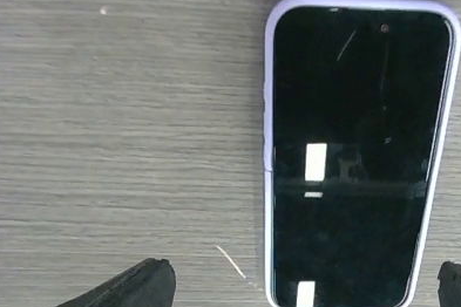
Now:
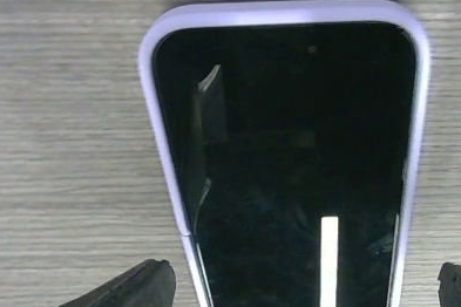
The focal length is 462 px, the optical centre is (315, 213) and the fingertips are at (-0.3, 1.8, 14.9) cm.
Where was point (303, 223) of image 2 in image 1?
[359, 166]
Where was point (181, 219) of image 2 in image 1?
[270, 157]
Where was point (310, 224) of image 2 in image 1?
[364, 168]
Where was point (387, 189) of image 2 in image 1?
[424, 141]
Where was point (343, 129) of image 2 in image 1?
[397, 90]
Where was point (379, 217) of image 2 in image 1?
[416, 165]
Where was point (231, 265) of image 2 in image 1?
[299, 200]
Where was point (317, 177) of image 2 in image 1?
[376, 126]
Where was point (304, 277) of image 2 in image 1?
[353, 216]
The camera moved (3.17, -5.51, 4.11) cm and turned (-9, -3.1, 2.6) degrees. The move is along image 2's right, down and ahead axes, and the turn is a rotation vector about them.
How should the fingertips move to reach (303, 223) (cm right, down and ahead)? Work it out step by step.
In image 1: (359, 166)
Lens distortion: small
Corrected for the turn = (359, 166) rotated by (9, 3.1, -2.6) degrees = (382, 88)
Disparity in y = 88 - 223 = -135 px
Pixels from centre = 88 - 213 = -125 px
Depth = (focal length × move down - pixels from centre × move ahead) / disparity = (462 × (-5.51) - (-125) × 4.11) / (-135) = (-2545.62 - (-513.75)) / (-135) = -2031.87 / (-135) = 15.1 cm
Right of the camera = (x - centre x) × depth / focal length = (303 - 315) × 15.1 / 462 = -0.4 cm
Down from the camera = (y - centre y) × depth / focal length = (223 - 213) × 15.1 / 462 = 0.3 cm
From the fingertips = (right, down, depth) - fingertips = (-0.4, 0.3, 15.1) - (-0.3, 1.8, 14.9) = (-0.1, -1.5, 0.2) cm
Would closing now pinch that exact spot? maybe
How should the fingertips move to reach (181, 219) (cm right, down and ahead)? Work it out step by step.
In image 1: (270, 157)
Lens distortion: small
Corrected for the turn = (270, 157) rotated by (9, 3.1, -2.6) degrees = (290, 83)
Disparity in y = 83 - 219 = -136 px
Pixels from centre = 83 - 213 = -130 px
Depth = (focal length × move down - pixels from centre × move ahead) / disparity = (462 × (-5.51) - (-130) × 4.11) / (-136) = (-2545.62 - (-534.3)) / (-136) = -2011.32 / (-136) = 14.8 cm
Right of the camera = (x - centre x) × depth / focal length = (181 - 315) × 14.8 / 462 = -4.3 cm
Down from the camera = (y - centre y) × depth / focal length = (219 - 213) × 14.8 / 462 = 0.2 cm
From the fingertips = (right, down, depth) - fingertips = (-4.3, 0.2, 14.8) - (-0.3, 1.8, 14.9) = (-4.0, -1.6, -0.1) cm
Would closing now pinch that exact spot? maybe
